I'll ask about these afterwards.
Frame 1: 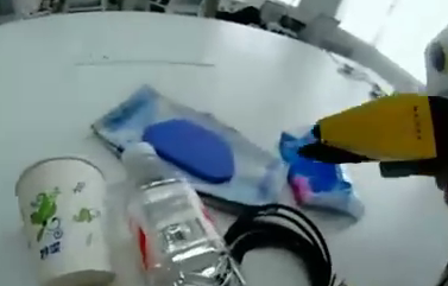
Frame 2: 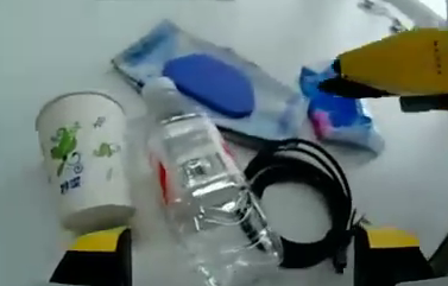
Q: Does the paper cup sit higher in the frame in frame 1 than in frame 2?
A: no
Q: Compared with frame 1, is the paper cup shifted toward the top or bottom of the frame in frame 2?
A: top
